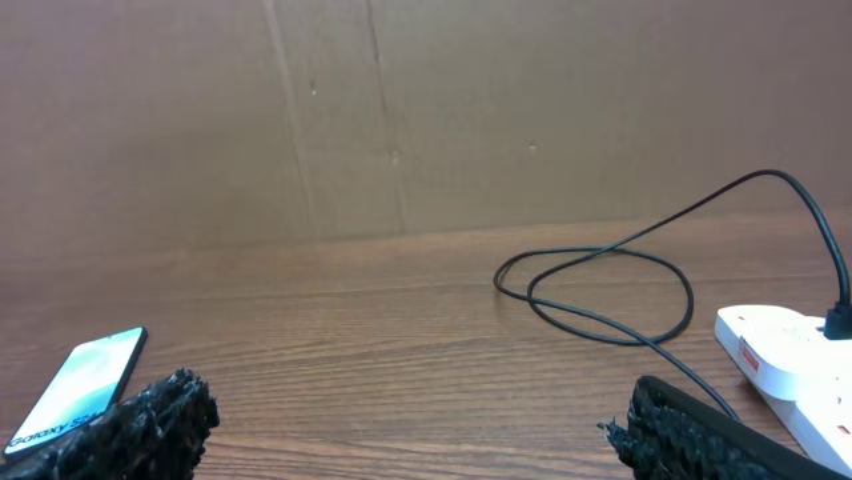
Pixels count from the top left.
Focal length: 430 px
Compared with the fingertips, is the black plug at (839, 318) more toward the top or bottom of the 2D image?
top
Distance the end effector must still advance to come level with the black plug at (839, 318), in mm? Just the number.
153
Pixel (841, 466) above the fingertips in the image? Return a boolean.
false
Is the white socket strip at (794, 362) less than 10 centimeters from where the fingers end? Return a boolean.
false
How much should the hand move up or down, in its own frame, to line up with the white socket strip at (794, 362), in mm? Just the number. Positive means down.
107
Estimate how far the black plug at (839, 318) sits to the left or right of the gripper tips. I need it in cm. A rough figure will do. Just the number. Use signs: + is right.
26
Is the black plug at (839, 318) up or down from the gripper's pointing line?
down
